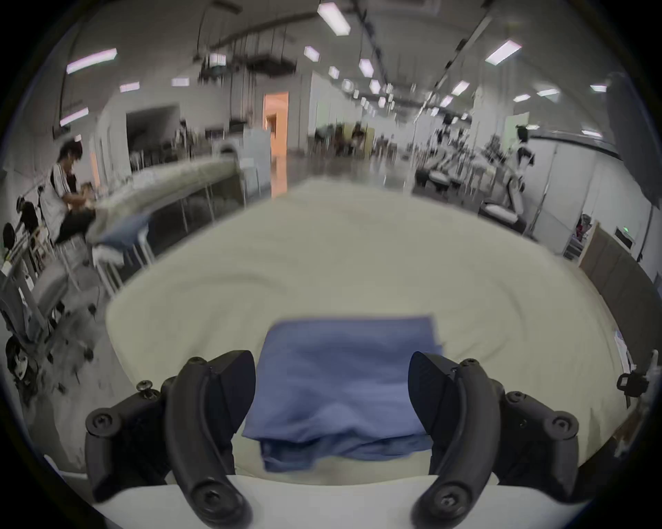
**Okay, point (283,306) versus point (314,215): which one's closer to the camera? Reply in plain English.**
In the comparison between point (283,306) and point (314,215), the closer to the camera is point (283,306).

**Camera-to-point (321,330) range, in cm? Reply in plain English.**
The camera sees point (321,330) at a depth of 26.7cm.

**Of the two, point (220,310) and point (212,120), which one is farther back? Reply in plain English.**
Between point (220,310) and point (212,120), the one lying at greater depth is point (212,120).

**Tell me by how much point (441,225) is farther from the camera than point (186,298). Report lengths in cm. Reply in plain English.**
Measured from the camera, point (441,225) sits behind point (186,298) by 36.0cm.

